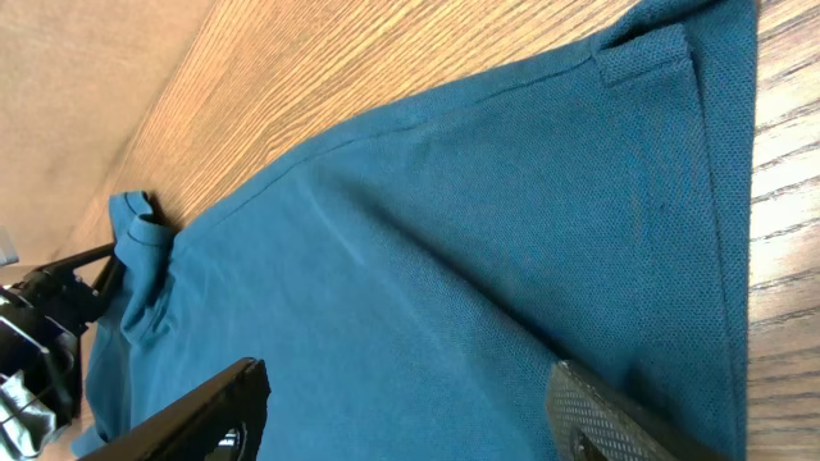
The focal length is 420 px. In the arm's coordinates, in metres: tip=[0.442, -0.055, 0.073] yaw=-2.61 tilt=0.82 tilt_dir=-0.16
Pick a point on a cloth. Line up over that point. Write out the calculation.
Cloth: pixel (496, 232)
Where the gripper would land: (527, 335)
Gap right in the picture ≈ -0.019 m
Gap up in the picture ≈ 0.038 m
Picture right, in the arm's axes = (cos(yaw), sin(yaw)) = (cos(-2.61), sin(-2.61)) = (-0.862, -0.507)
Picture up, in the arm's axes = (-sin(yaw), cos(yaw)) = (0.507, -0.862)
Move = gap right * picture right + gap up * picture up = -0.019 * (-0.862, -0.507) + 0.038 * (0.507, -0.862) = (0.036, -0.023) m
New position = tip + move = (0.442, -0.055) + (0.036, -0.023) = (0.478, -0.078) m
Distance to move = sqrt(0.036^2 + (-0.023)^2) = 0.043 m
Lined up before the move (within 0.02 m)? 0.043 >= 0.02, so no
